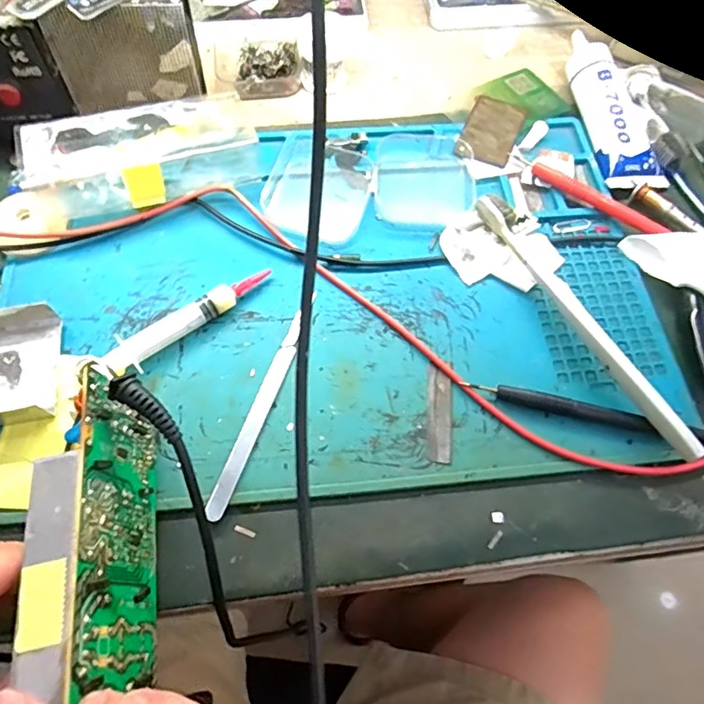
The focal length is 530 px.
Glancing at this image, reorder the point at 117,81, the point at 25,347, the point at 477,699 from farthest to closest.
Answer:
the point at 477,699 > the point at 117,81 > the point at 25,347

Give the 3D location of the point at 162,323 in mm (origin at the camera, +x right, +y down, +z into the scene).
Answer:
(-102, -15, 285)

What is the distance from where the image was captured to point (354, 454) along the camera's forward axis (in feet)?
0.887

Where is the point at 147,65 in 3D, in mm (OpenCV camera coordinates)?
(-126, -176, 326)

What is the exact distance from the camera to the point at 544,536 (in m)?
0.257

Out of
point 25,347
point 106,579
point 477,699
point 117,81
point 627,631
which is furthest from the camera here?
point 627,631

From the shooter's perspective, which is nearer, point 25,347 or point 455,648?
point 25,347

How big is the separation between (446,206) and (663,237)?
0.131 meters

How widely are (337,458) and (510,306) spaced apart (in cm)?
13.6

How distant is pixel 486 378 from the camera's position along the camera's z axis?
290 millimetres

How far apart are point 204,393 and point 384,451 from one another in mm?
100

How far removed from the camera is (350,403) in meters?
0.282

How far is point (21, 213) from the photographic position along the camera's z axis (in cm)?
31.2

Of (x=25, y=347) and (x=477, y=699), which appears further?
(x=477, y=699)

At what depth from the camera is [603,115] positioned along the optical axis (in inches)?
14.29

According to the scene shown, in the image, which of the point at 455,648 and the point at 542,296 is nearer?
the point at 542,296

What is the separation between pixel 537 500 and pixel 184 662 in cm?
32.0

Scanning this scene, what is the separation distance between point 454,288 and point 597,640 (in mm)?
353

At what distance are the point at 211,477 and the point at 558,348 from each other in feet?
0.660

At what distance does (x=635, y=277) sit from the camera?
1.054ft

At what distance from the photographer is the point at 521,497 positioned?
0.868ft

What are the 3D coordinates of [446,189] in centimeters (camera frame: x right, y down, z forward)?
(6.2, -10.6, 34.6)

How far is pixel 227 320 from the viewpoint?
0.301m
